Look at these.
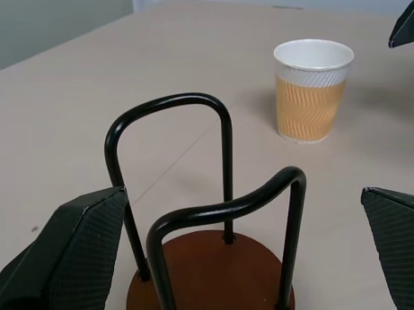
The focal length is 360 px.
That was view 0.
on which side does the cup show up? right
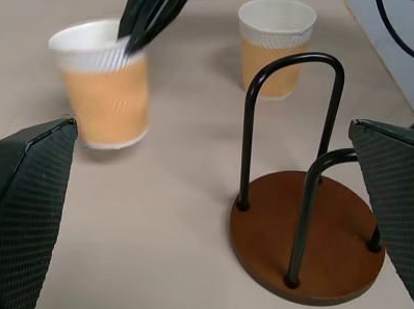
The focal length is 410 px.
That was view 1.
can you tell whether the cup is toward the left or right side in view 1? left
